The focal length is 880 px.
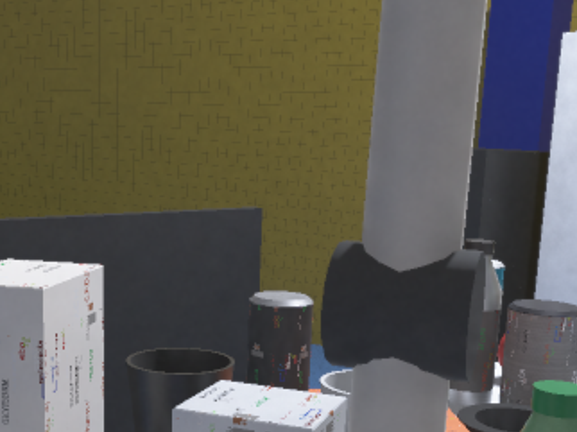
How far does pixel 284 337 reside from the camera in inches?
27.54

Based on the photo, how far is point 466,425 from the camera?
750mm

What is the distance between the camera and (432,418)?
1.171 feet

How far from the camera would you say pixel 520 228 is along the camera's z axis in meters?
2.362

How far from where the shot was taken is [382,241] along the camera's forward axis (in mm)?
356

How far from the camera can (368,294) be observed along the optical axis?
1.147 ft
